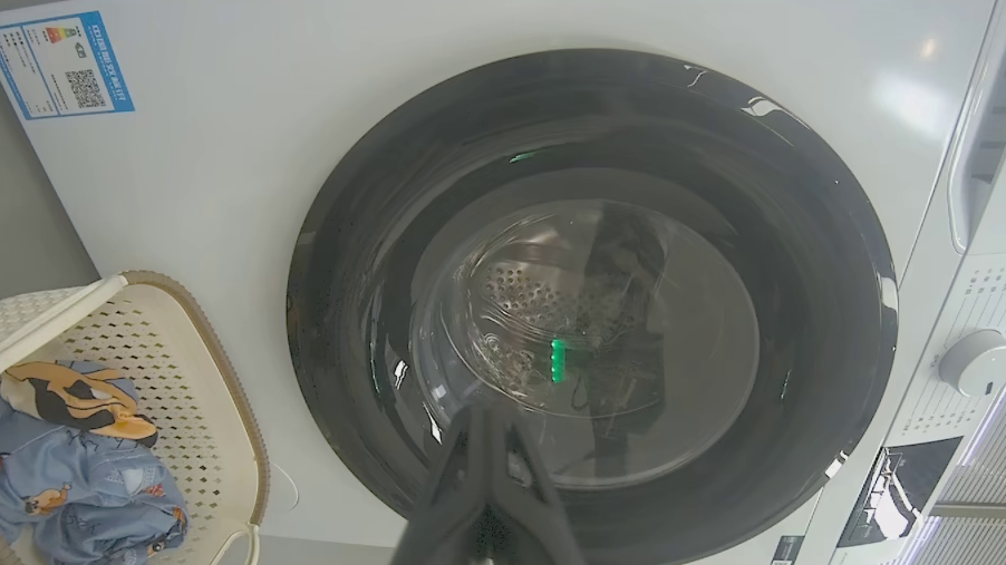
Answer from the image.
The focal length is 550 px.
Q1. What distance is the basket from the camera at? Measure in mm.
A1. 471

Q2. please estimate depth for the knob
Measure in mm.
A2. 424

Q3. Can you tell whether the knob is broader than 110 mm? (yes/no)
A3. No.

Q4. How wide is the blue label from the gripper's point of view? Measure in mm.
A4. 67

